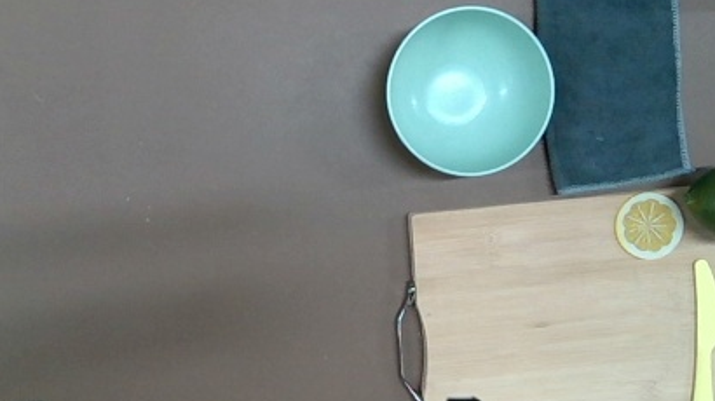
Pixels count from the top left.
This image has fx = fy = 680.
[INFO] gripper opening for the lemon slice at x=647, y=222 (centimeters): 5.8
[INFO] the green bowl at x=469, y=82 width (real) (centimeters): 13.1
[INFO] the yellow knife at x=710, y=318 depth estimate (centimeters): 58.2
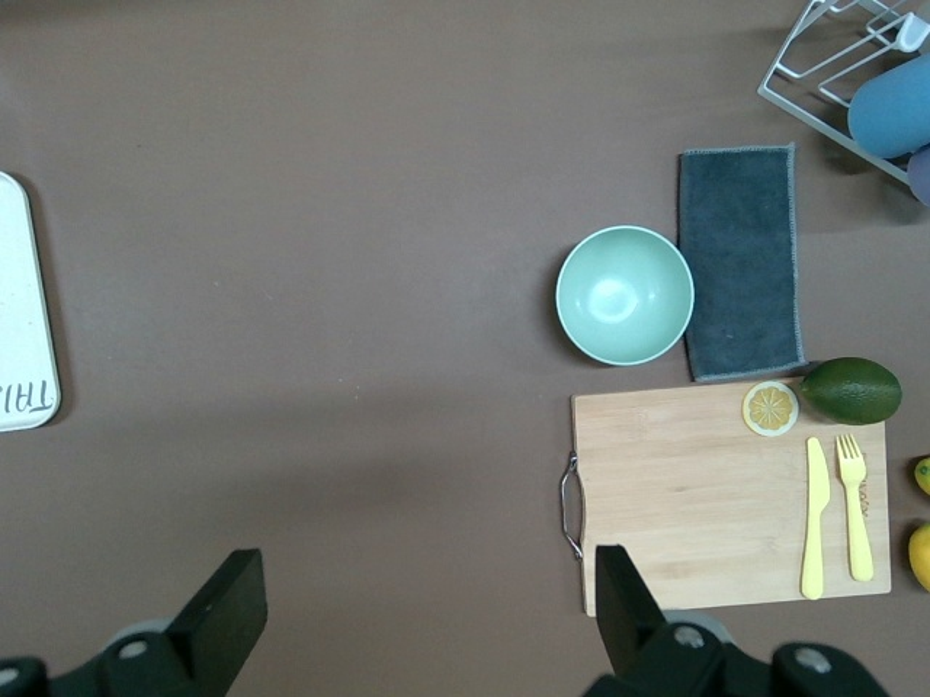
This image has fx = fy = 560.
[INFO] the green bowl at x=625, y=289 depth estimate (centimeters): 57.8
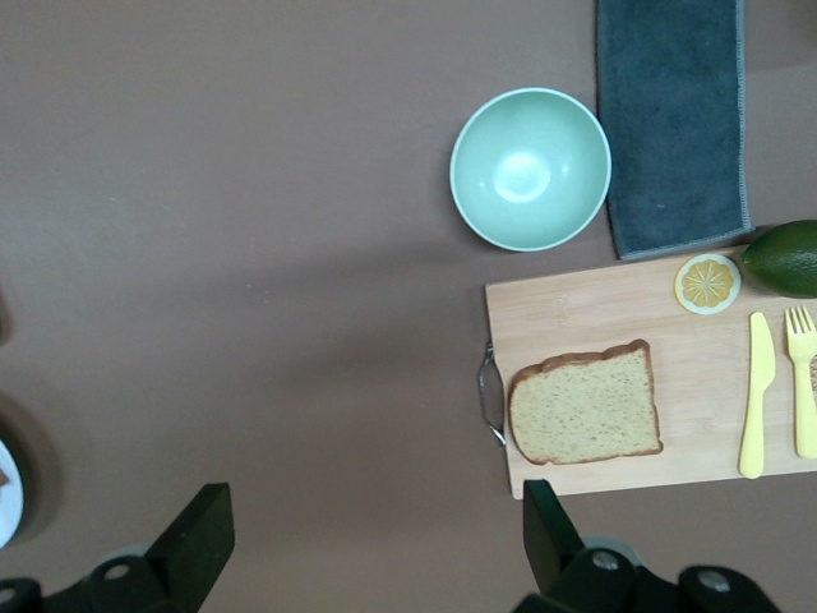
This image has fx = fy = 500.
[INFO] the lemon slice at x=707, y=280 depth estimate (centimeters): 45.9
